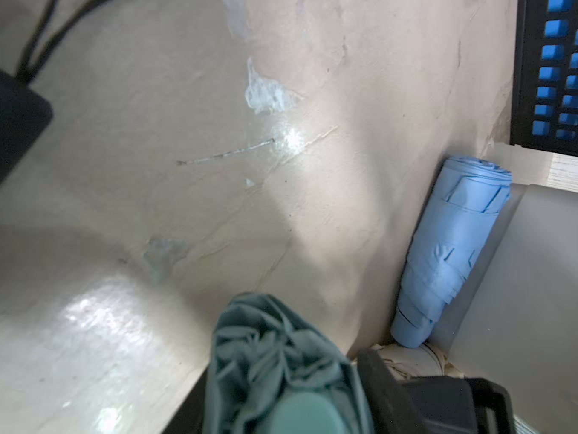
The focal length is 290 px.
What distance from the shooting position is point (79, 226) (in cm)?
8.6

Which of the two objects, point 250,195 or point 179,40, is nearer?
point 179,40

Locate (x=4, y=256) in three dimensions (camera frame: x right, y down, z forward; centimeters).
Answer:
(-7.5, 0.9, 7.8)

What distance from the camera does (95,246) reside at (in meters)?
0.091

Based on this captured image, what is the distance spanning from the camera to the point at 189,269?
11.5cm

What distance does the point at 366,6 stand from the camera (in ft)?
0.414

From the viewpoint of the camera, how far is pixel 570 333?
0.215m

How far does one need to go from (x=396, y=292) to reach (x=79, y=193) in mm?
246

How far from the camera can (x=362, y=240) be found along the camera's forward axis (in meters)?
0.191

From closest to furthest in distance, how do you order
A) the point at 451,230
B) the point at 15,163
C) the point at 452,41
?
the point at 15,163 → the point at 452,41 → the point at 451,230

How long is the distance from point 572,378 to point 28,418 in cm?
31.4

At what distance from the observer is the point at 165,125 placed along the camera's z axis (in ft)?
0.301

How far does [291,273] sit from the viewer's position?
15.6cm

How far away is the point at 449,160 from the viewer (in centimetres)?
22.0

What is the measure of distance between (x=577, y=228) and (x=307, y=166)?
0.819ft

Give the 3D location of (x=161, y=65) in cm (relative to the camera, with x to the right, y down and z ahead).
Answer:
(-3.8, -4.3, 8.5)

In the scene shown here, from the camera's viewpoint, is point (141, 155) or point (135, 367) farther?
point (135, 367)

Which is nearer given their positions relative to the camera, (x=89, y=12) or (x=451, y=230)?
(x=89, y=12)

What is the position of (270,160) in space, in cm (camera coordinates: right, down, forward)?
(-0.8, -2.3, 12.2)

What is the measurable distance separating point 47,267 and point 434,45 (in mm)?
214

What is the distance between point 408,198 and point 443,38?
0.102m

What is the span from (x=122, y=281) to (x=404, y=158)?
6.78 inches

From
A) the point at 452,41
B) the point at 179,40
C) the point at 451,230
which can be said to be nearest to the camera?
the point at 179,40
